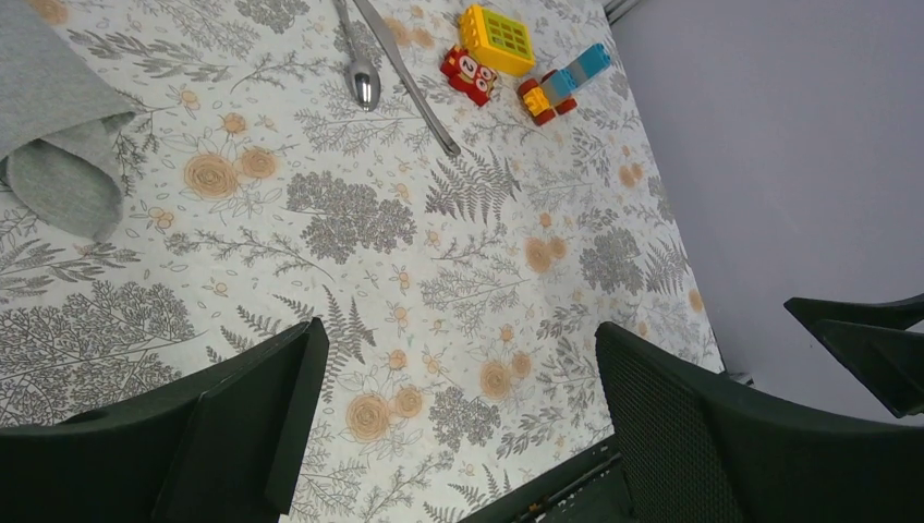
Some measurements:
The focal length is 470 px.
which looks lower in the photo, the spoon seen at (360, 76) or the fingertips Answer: the fingertips
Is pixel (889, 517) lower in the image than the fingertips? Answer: yes
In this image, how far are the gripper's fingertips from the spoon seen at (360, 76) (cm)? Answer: about 42 centimetres
